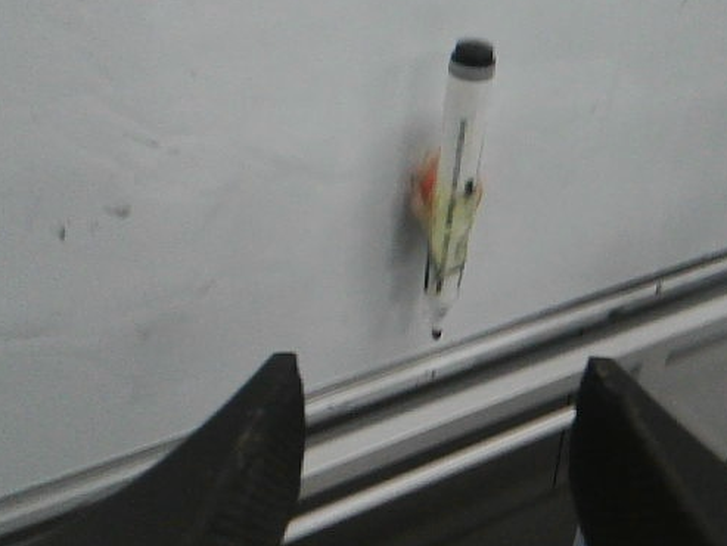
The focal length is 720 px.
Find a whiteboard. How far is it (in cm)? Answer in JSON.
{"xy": [210, 55], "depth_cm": 21.5}
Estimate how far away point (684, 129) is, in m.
0.329
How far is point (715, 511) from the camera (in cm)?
7.4
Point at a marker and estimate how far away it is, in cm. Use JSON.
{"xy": [451, 188], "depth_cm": 25.6}
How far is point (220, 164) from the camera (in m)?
0.236
